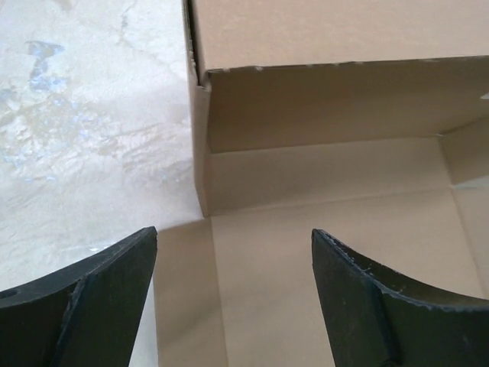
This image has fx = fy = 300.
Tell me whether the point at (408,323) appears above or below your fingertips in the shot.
below
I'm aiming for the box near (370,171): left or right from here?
right
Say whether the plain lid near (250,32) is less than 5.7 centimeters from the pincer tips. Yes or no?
no
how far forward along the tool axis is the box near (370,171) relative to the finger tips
13.0 centimeters
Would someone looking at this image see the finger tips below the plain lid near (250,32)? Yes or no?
yes
